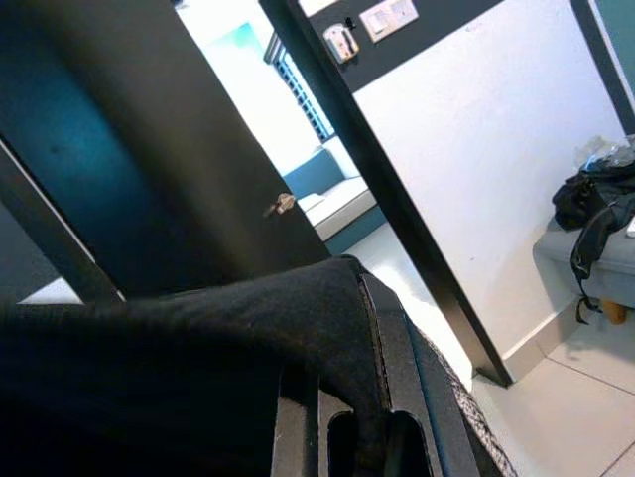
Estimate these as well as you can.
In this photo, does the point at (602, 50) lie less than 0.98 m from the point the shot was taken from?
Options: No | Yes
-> No
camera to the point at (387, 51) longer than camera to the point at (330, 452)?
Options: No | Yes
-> Yes
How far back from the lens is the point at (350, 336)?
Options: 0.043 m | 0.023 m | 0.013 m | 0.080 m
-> 0.080 m
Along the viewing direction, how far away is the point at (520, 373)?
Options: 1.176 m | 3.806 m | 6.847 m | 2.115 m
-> 1.176 m
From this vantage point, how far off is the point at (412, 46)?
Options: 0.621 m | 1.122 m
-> 1.122 m
